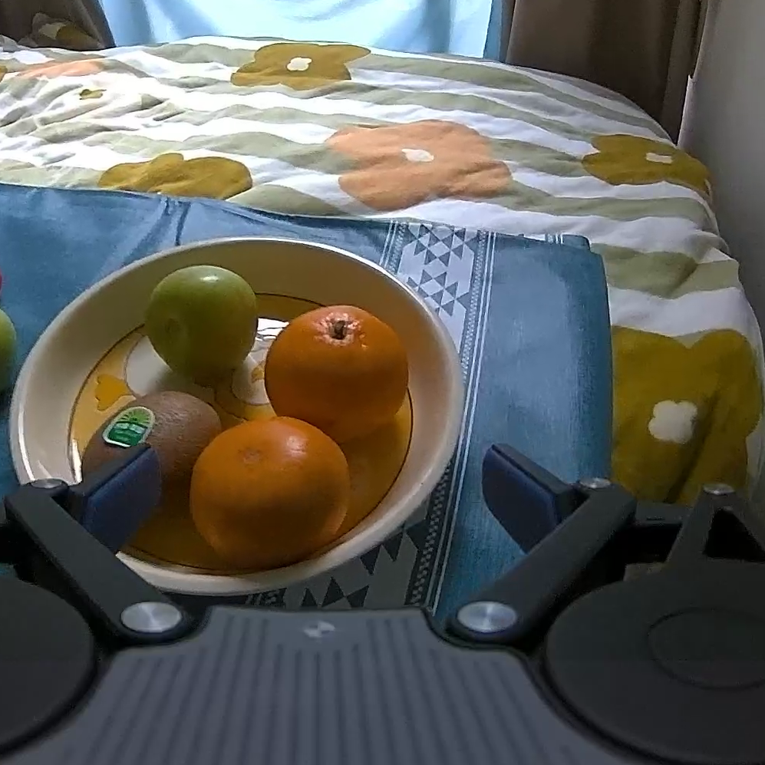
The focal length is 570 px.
Which is at a greater distance from the camera, the green apple at (200, 327) or the kiwi at (179, 424)?
=> green apple
Please work out how wide the green apple at (200, 327) is. [cm]
=> 5.2
